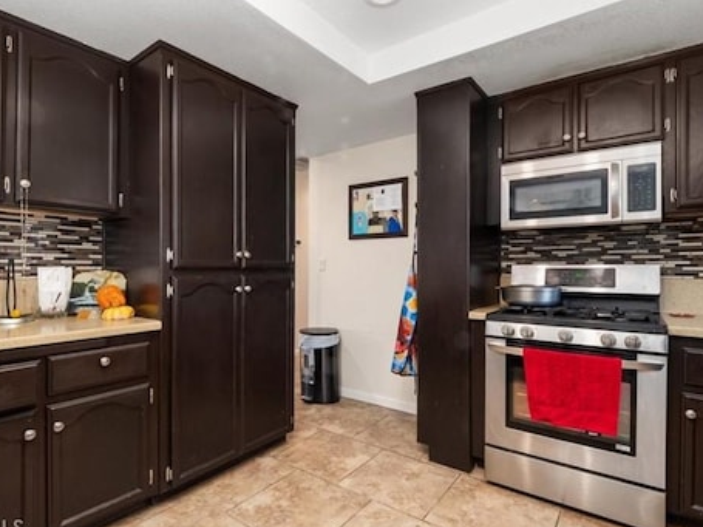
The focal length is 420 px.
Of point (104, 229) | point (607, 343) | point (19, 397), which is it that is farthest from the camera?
point (104, 229)

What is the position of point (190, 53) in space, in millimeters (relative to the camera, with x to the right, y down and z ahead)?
(-812, -1062, 2126)

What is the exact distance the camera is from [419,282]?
250 cm

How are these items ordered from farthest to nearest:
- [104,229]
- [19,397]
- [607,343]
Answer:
[104,229] → [607,343] → [19,397]

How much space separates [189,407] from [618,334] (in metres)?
2.06

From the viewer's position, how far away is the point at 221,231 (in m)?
2.25

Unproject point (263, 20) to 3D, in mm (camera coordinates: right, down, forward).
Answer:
(-384, -1060, 1838)

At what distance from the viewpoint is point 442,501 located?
205 cm

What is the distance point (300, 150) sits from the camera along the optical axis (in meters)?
3.77

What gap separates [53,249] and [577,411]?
274cm

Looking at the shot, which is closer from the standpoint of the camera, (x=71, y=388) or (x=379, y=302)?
(x=71, y=388)

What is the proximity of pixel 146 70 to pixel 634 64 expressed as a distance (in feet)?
8.08

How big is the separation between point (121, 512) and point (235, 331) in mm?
944

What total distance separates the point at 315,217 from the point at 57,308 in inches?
88.8

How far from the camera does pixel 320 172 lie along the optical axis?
12.8ft

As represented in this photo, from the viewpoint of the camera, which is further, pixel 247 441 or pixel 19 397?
pixel 247 441

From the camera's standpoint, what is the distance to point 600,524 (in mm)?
1878

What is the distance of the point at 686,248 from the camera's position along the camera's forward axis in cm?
224

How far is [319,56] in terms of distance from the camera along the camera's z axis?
212 cm

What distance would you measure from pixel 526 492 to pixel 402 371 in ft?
3.17

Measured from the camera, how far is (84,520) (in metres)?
1.72

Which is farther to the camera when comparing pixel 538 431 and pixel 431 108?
pixel 431 108

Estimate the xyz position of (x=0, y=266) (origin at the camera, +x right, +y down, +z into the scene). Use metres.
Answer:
(-1.71, 0.02, 2.05)
